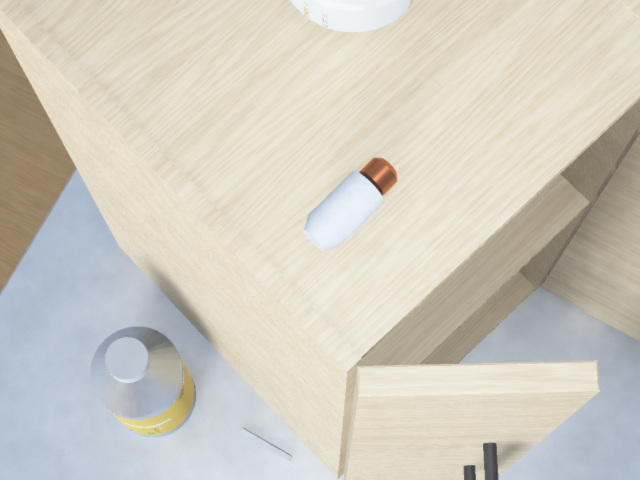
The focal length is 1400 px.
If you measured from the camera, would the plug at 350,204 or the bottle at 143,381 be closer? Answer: plug
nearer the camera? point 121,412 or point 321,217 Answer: point 321,217
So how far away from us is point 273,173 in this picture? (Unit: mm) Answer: 663
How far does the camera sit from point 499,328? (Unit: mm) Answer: 1146
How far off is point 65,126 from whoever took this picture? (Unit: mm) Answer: 831
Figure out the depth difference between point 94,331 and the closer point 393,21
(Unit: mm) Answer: 463
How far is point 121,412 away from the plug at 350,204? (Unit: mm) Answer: 427
